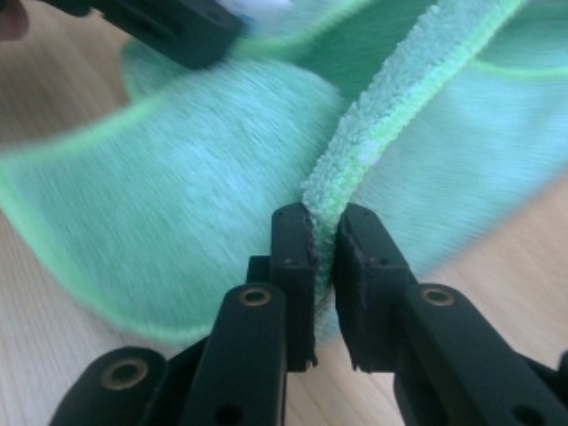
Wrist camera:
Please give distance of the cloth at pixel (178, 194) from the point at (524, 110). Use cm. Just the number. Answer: 15.7
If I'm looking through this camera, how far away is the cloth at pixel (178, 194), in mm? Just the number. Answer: 143
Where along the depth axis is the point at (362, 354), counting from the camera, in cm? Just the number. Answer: 7.8
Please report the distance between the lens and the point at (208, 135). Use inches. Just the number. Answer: 5.9
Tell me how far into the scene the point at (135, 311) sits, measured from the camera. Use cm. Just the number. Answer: 13.3
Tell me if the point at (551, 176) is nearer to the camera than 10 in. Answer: Yes.
